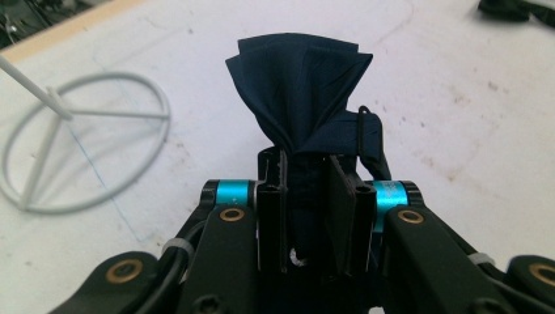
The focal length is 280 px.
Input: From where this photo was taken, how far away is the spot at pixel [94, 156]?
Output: 21.8 centimeters
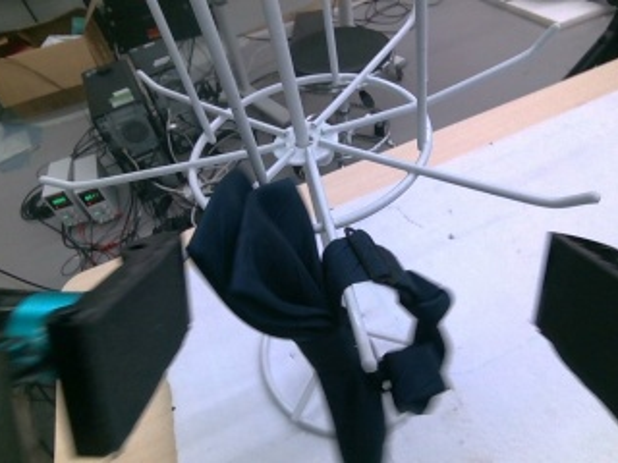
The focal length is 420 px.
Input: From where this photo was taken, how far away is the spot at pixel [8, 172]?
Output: 182.2 centimeters
